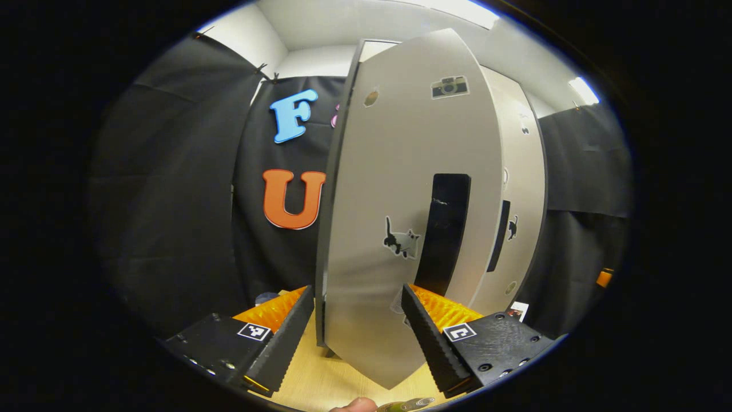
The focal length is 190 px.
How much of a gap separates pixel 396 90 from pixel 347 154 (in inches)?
5.16

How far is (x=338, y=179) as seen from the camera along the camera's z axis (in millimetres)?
279

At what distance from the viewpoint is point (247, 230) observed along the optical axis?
0.762 meters

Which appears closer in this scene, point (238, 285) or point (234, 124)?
point (234, 124)

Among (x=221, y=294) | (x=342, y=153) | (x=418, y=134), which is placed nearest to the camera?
(x=418, y=134)

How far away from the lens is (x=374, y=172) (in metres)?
0.217

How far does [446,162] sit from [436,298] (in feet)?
0.409

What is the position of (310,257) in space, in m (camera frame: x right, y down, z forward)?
(-0.256, 0.265, 0.832)

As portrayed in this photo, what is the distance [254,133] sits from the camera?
0.712 metres

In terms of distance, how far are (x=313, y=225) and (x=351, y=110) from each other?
652 millimetres

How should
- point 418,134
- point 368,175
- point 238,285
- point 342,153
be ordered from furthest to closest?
1. point 238,285
2. point 342,153
3. point 368,175
4. point 418,134

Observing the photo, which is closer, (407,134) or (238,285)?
(407,134)

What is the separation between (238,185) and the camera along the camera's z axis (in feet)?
2.308

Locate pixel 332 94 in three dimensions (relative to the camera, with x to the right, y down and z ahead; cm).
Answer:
(-16.3, -68.2, 77.0)

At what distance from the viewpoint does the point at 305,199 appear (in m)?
0.811

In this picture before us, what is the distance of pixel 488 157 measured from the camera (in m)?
0.109

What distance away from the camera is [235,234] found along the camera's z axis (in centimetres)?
72.2

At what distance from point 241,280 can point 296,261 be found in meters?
0.349

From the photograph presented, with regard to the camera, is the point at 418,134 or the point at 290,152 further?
the point at 290,152

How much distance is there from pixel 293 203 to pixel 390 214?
70.8 centimetres

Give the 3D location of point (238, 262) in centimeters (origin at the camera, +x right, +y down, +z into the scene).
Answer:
(-62.7, 30.7, 72.5)

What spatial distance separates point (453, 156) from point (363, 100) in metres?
0.196

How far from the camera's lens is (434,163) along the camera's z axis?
15.1 centimetres
